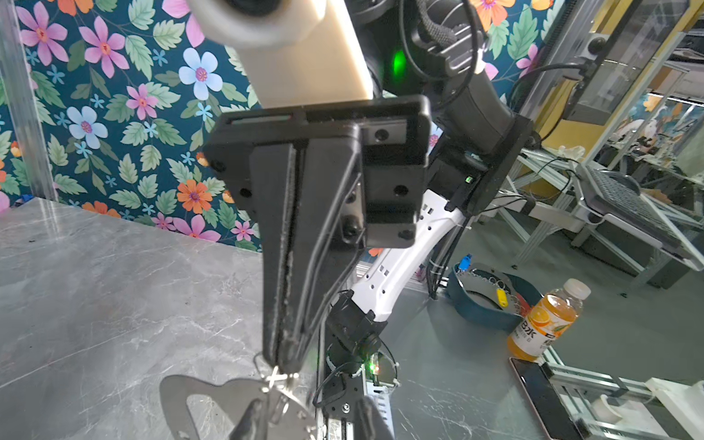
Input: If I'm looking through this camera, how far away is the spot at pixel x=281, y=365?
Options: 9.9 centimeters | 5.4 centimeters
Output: 9.9 centimeters
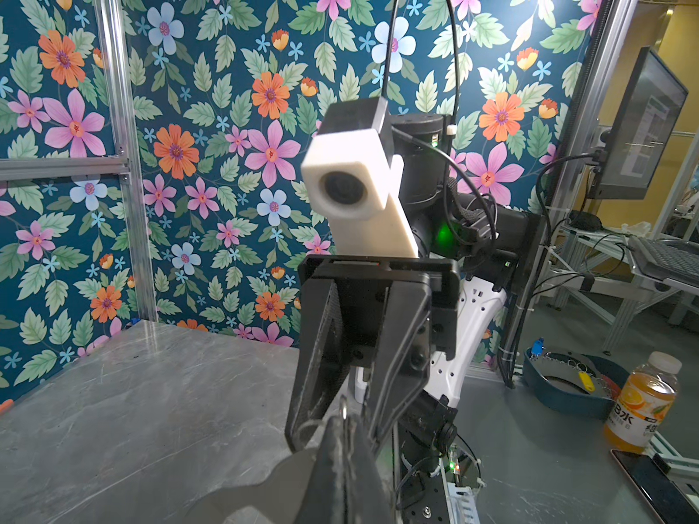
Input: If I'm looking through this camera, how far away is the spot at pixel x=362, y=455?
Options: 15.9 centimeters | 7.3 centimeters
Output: 7.3 centimeters
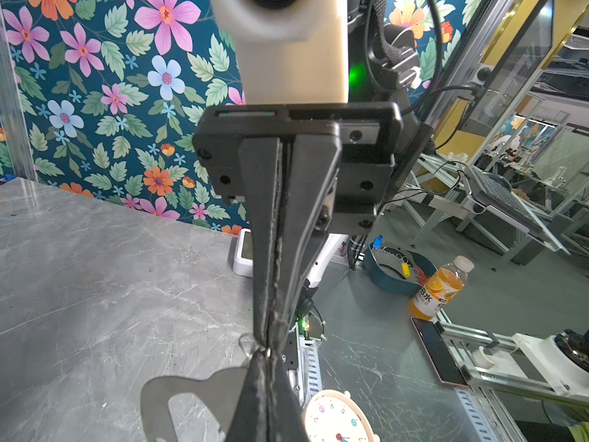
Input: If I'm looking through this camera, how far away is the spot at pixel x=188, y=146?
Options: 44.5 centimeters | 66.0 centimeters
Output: 66.0 centimeters
